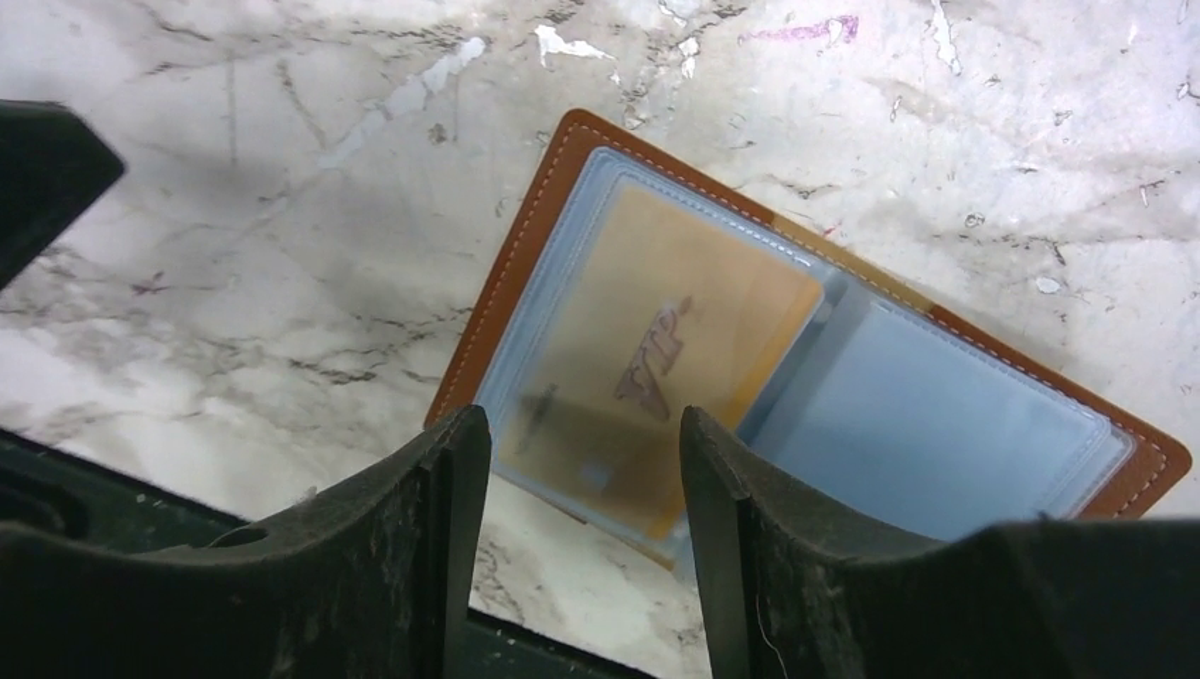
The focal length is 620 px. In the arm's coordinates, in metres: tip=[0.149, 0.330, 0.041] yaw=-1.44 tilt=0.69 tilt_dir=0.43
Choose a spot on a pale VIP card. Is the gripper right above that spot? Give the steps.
Pale VIP card: pixel (689, 304)
Going straight down, the gripper lands at: (604, 394)
Gap right in the image ≈ 0.024 m
Gap up in the image ≈ 0.026 m
Image right, in the arm's axes = (cos(yaw), sin(yaw)) = (cos(-1.44), sin(-1.44)) = (0.130, -0.991)
Image up, in the arm's axes = (-sin(yaw), cos(yaw)) = (0.991, 0.130)
Move = gap right · image right + gap up · image up = 0.024 · (0.130, -0.991) + 0.026 · (0.991, 0.130) = (0.029, -0.020) m
New position = tip + move = (0.149, 0.330) + (0.029, -0.020) = (0.178, 0.310) m
Length of the move = √(0.029² + (-0.020)²) = 0.035 m
Lined up (within 0.02 m)? 0.035 ≥ 0.02, so no
